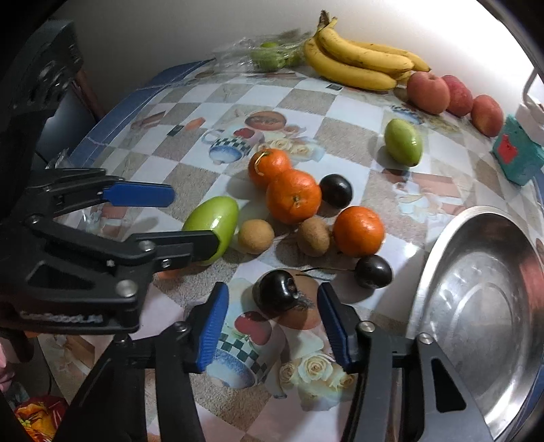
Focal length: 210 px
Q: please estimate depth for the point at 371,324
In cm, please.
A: approximately 7.4 cm
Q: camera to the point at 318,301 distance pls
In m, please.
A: approximately 0.114 m
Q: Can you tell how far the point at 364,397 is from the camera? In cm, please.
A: approximately 4.1 cm
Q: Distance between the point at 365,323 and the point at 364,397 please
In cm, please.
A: approximately 3.8 cm
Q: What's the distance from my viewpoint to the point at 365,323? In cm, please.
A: approximately 7.5 cm
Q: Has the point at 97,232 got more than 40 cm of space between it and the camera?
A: nope
